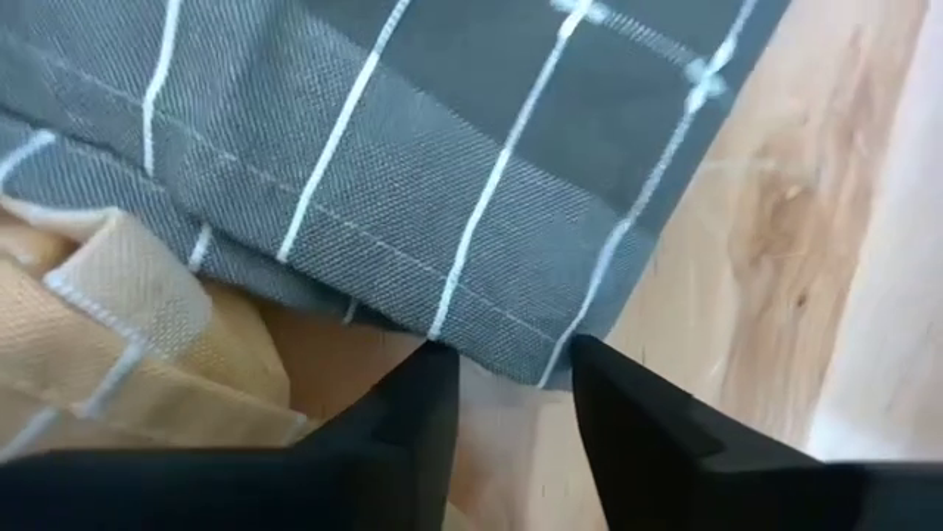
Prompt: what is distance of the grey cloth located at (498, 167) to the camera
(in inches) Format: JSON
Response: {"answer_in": 3.3}

